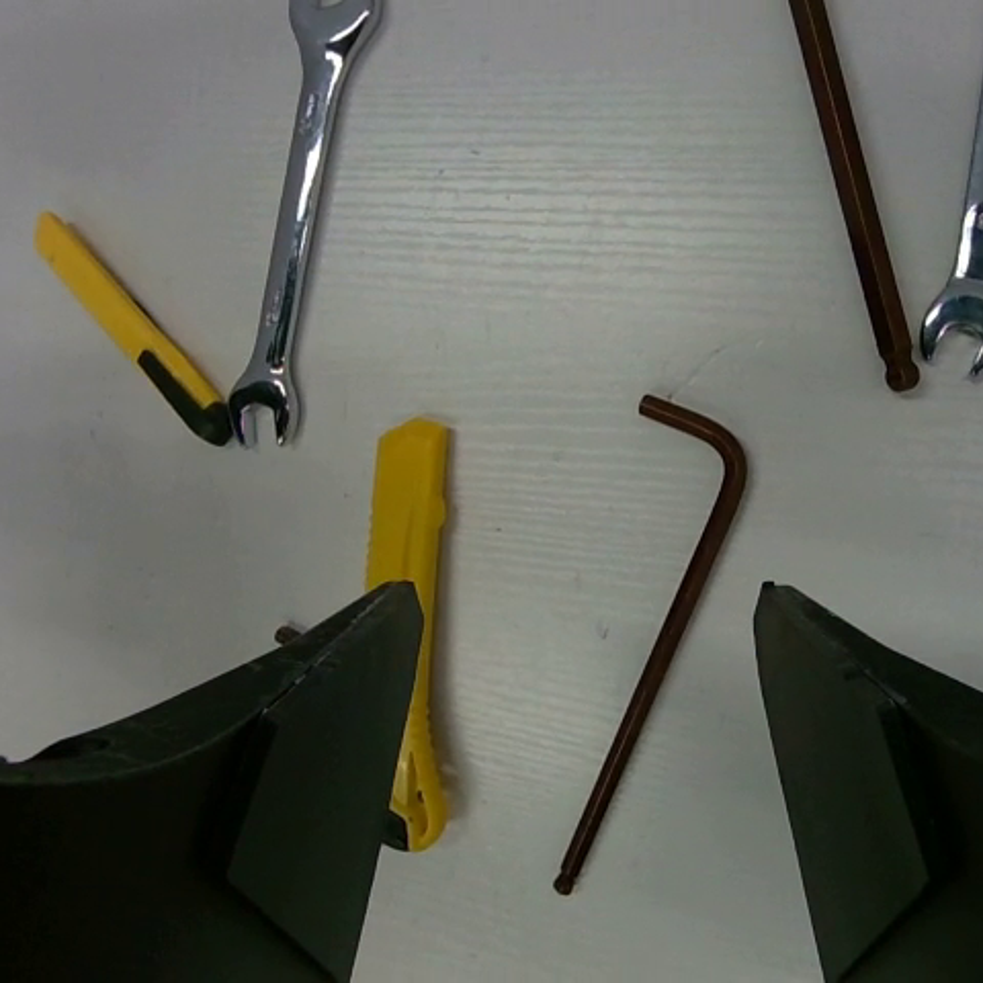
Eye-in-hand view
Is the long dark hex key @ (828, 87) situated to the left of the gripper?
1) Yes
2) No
2
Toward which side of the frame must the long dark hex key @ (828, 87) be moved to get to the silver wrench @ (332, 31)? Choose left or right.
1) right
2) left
2
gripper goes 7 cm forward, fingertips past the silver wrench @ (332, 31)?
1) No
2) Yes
1
